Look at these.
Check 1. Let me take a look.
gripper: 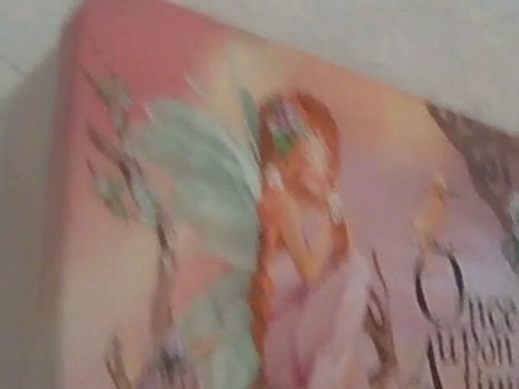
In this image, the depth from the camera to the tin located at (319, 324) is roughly 0.201 m.
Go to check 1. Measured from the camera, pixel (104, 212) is 0.169 m away.
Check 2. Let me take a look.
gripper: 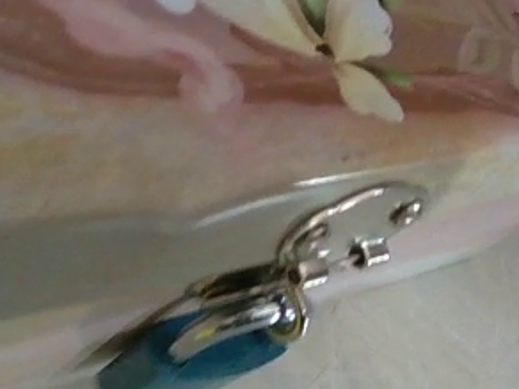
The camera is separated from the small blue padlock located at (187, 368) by 0.107 m.
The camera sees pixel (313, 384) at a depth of 0.158 m.
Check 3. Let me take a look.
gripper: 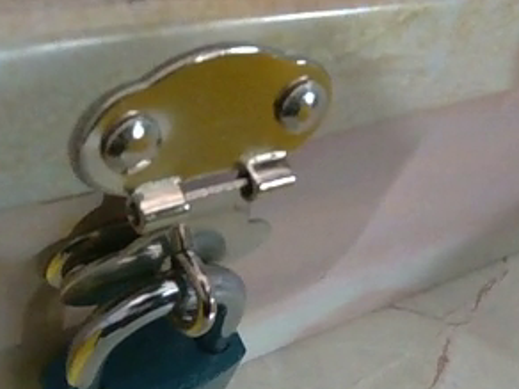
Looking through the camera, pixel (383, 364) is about 0.136 m away.
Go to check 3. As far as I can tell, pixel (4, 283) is 0.073 m from the camera.
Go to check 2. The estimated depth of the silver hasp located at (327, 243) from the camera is 0.091 m.
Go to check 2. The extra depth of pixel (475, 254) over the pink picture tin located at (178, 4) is 0.132 m.
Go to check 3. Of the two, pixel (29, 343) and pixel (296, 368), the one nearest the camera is pixel (29, 343).
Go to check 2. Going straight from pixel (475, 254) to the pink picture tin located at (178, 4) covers 0.155 m.
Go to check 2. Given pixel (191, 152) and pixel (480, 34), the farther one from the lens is pixel (480, 34).
